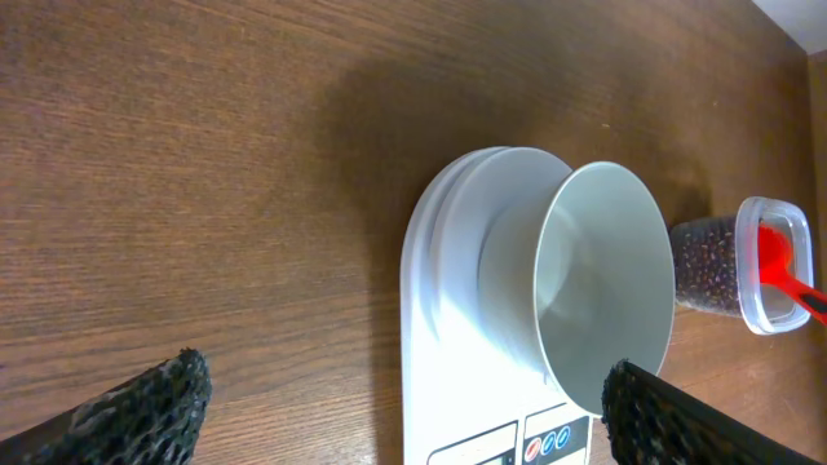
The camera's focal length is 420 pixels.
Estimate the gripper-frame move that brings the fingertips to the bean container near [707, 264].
right 25.6 centimeters / down 11.2 centimeters / forward 24.5 centimeters
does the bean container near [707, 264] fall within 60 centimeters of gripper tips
yes
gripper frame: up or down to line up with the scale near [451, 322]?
down
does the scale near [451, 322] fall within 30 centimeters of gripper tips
yes
